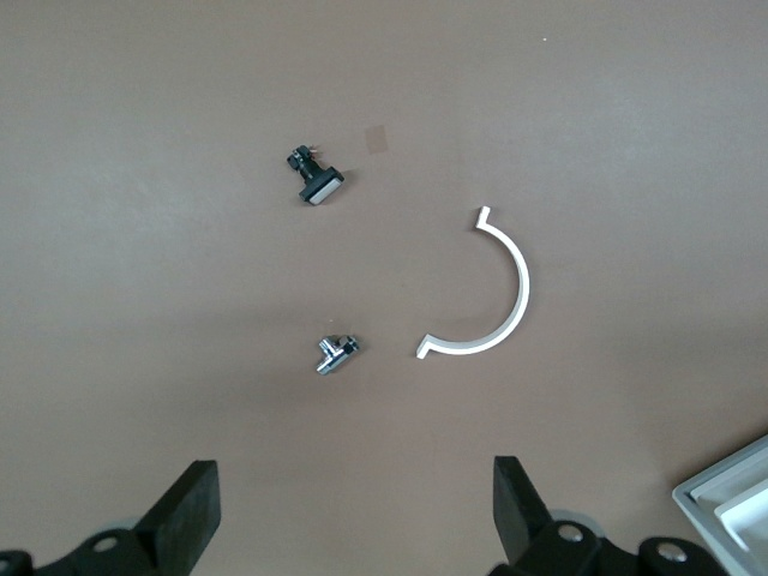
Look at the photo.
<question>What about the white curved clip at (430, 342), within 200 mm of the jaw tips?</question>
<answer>No.</answer>
